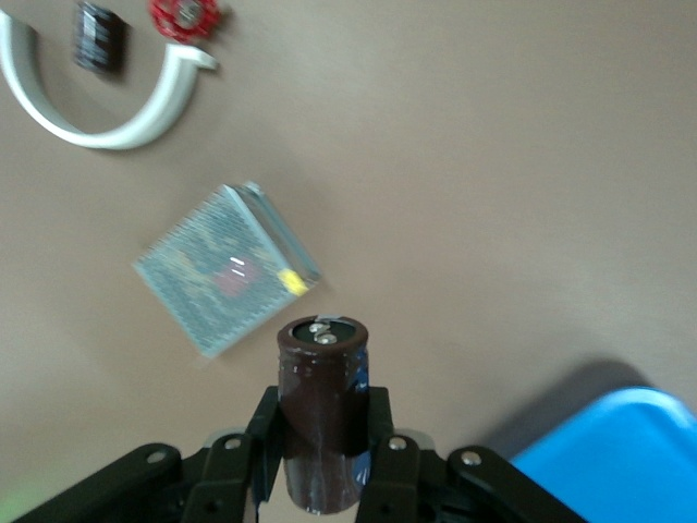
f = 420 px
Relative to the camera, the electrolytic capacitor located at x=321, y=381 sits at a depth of 13.1 cm.
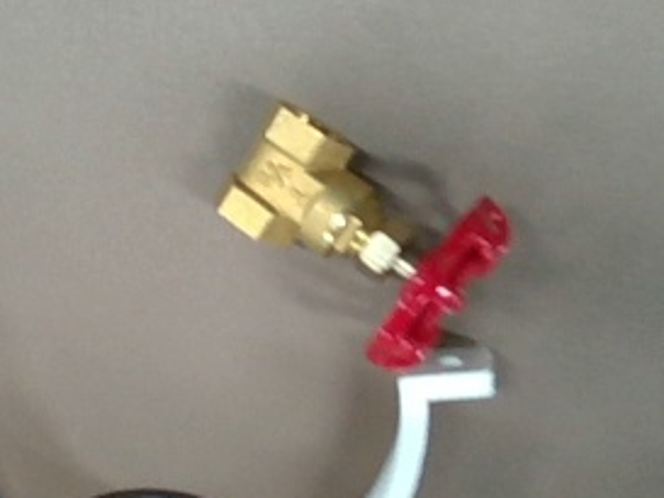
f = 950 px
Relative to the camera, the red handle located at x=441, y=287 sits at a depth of 23.9 cm.
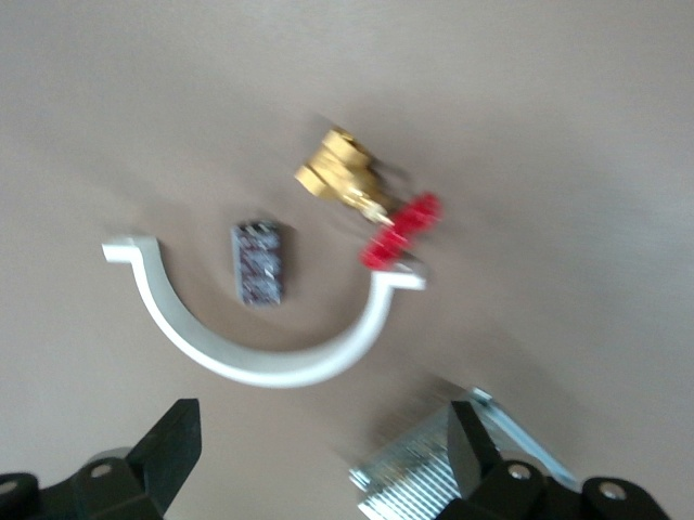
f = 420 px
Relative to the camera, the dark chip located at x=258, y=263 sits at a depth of 24.8 cm.
